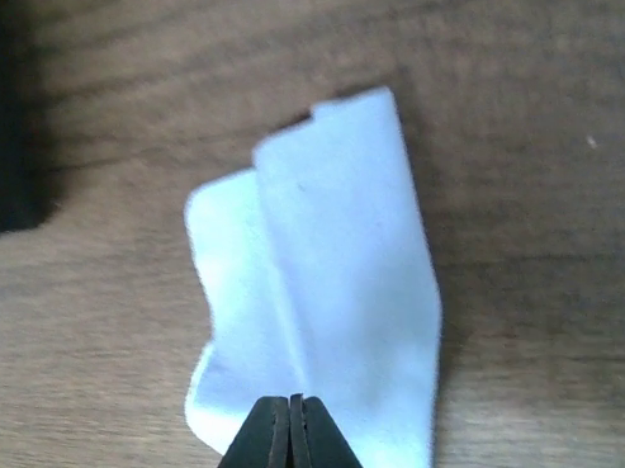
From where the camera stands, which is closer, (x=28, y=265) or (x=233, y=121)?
(x=233, y=121)

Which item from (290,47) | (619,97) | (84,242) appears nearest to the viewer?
(619,97)

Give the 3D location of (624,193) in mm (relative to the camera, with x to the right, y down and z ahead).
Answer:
(67, -9, 111)

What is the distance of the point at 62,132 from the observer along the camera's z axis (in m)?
0.157

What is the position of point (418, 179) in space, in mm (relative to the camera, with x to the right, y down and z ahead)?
(26, -13, 124)

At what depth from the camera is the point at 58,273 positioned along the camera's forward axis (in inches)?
6.53

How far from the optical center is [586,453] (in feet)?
0.394

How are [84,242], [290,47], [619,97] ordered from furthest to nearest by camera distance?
[84,242] → [290,47] → [619,97]

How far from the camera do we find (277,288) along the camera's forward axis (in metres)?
0.131

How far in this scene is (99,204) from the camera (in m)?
0.156

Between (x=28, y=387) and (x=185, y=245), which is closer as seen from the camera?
(x=185, y=245)

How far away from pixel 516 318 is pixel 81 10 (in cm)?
15.2

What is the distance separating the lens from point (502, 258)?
4.74 inches

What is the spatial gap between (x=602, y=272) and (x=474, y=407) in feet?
0.147

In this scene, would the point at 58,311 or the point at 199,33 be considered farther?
the point at 58,311

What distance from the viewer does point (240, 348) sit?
13.8cm

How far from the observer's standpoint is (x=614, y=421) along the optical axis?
117mm

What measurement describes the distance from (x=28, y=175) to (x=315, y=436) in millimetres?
126

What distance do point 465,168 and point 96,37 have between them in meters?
0.115

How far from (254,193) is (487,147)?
0.194 feet

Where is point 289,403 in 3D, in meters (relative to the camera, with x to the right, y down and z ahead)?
(-0.004, 0.031, 0.089)

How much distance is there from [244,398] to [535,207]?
9.1cm

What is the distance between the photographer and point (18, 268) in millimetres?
172
